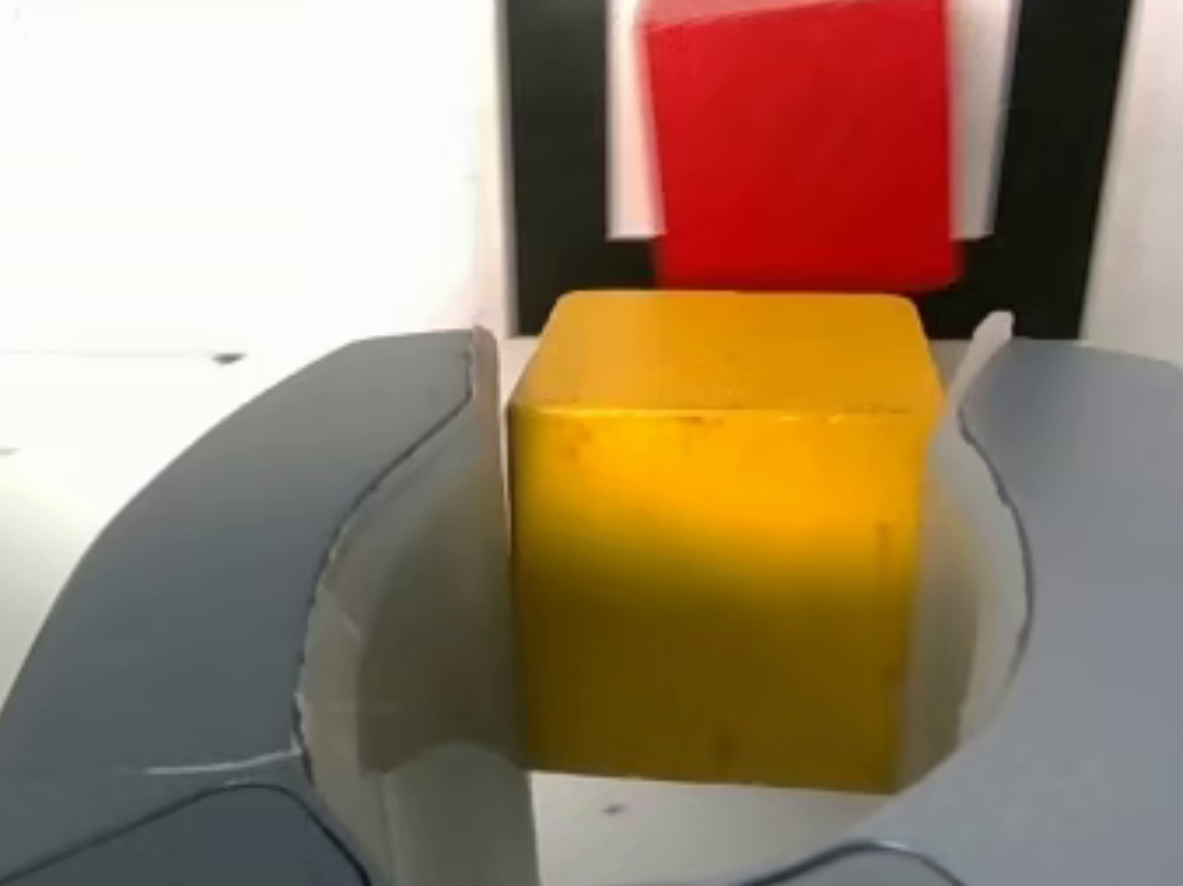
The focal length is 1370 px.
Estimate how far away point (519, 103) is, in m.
0.223
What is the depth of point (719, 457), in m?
0.119
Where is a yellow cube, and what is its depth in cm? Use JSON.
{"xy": [719, 446], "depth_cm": 11.9}
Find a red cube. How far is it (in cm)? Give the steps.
Location: (796, 78)
Edge pixels: (653, 139), (950, 117)
Span in the image = √((950 - 653)² + (139 - 117)²) = 298 px
True span ≈ 3.8 cm
Distance = focal length · true span / span in the image = 1370 · 3.8 / 298 = 17.5 cm
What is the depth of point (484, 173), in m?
0.229
